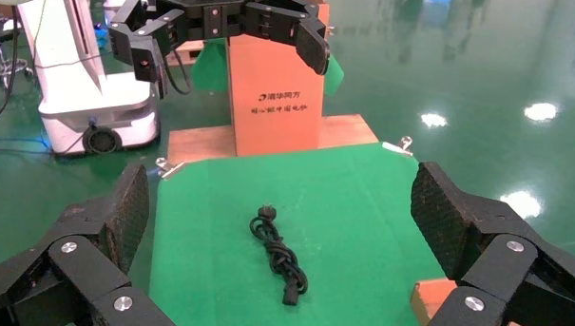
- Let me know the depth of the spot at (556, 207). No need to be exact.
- 174 cm.
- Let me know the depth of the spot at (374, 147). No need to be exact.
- 103 cm.
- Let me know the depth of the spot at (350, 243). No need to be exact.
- 77 cm.
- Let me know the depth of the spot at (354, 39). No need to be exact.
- 324 cm.
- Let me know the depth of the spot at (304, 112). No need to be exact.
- 188 cm.
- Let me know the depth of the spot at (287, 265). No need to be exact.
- 71 cm.
